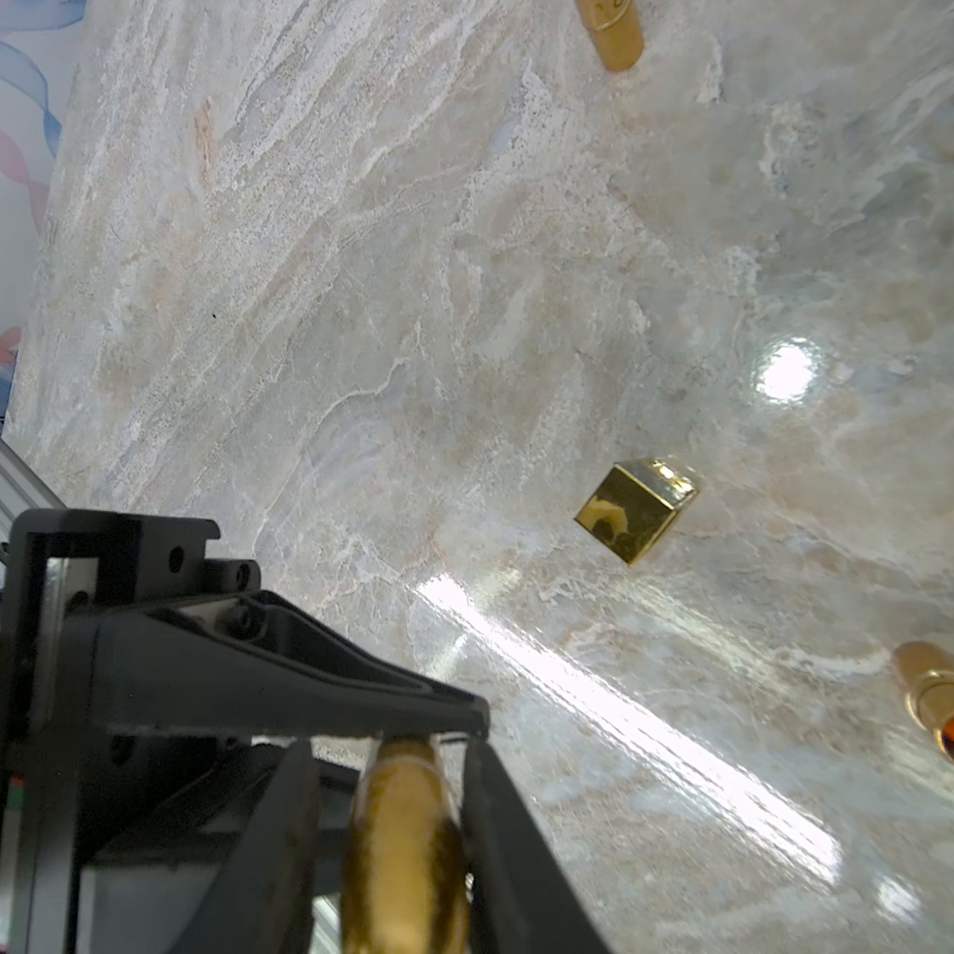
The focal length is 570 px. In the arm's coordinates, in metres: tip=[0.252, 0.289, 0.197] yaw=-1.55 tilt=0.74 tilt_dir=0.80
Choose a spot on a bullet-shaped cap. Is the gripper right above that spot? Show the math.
Bullet-shaped cap: pixel (404, 844)
Where the gripper would land: (627, 583)
Gap right in the image ≈ 0.013 m, ignoring height (the point only appears left of the landing spot because of the viewpoint)
Gap up in the image ≈ 0.003 m
Image right, in the arm's axes = (cos(yaw), sin(yaw)) = (cos(-1.55), sin(-1.55)) = (0.021, -1.000)
Image up, in the arm's axes = (-sin(yaw), cos(yaw)) = (1.000, 0.021)
Move = gap right * image right + gap up * image up = 0.013 * (0.021, -1.000) + 0.003 * (1.000, 0.021) = (0.003, -0.013) m
New position = tip + move = (0.252, 0.289) + (0.003, -0.013) = (0.255, 0.276) m
Length of the move = sqrt(0.003^2 + (-0.013)^2) = 0.013 m
Lined up (within 0.02 m)? 0.013 < 0.02, so yes
